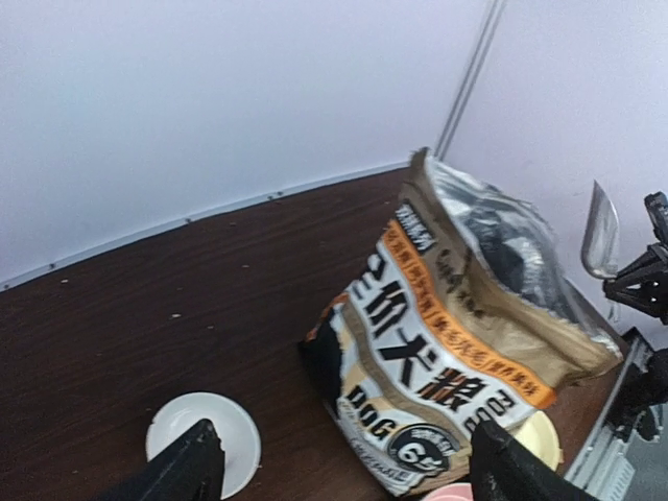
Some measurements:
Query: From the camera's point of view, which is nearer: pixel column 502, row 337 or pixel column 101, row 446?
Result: pixel column 502, row 337
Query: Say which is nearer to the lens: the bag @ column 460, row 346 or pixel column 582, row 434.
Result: bag @ column 460, row 346
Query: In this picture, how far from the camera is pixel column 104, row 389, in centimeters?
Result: 35.8
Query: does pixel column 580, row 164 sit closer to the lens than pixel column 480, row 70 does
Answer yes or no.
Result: yes
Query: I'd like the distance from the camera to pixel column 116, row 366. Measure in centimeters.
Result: 38.2
